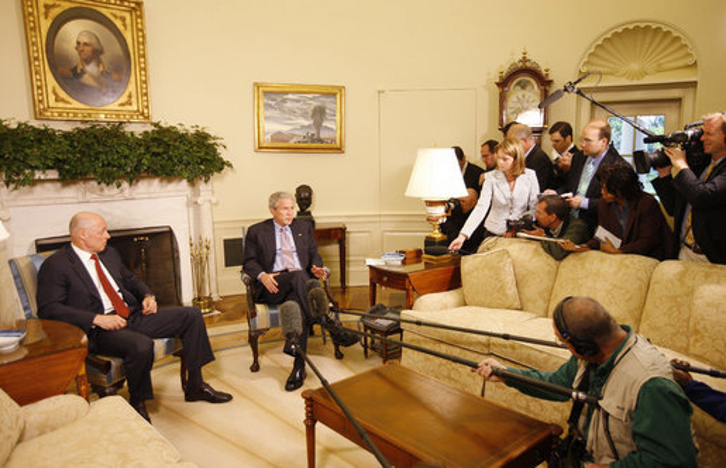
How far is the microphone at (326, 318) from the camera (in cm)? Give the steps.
Edges: (308, 282), (352, 345)
True size across the line of sight ≈ 27.4 cm
Apparent size = sqrt((352 - 308)^2 + (345 - 282)^2) = 77 px
Focal length ≈ 510 px
Depth = focal length * true size / apparent size = 510 * 27.4 / 77 = 181.5 cm
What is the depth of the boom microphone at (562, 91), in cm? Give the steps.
Edges: (537, 106), (590, 74)
True size across the line of sight ≈ 41.7 cm
Apparent size = sqrt((590 - 537)^2 + (106 - 74)^2) = 62 px
Depth = focal length * true size / apparent size = 510 * 41.7 / 62 = 343.0 cm
